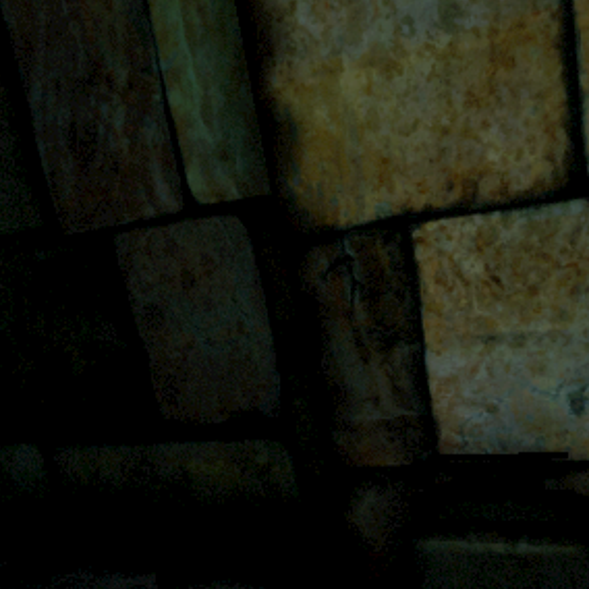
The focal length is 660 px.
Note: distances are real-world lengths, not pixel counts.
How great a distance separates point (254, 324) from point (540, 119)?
0.72 meters

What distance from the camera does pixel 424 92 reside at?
0.96 metres

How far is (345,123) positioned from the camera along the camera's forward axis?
102 centimetres

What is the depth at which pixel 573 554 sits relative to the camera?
899mm

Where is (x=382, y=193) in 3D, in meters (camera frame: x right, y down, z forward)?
(0.13, -0.14, 1.01)

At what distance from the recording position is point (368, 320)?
1044 millimetres

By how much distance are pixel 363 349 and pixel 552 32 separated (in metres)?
0.49

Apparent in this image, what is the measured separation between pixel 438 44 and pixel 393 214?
0.22 metres

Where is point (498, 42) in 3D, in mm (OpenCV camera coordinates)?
(265, -312, 907)

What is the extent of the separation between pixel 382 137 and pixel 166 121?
22.8 inches

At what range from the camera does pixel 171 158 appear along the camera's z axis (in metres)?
1.44

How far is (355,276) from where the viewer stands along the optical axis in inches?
41.1

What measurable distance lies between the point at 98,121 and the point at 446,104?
82cm

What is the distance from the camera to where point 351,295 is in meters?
1.05

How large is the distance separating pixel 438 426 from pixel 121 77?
940 mm

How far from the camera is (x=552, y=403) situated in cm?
93

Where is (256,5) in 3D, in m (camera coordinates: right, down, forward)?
(-0.05, -0.39, 1.05)

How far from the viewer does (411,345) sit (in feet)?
3.34
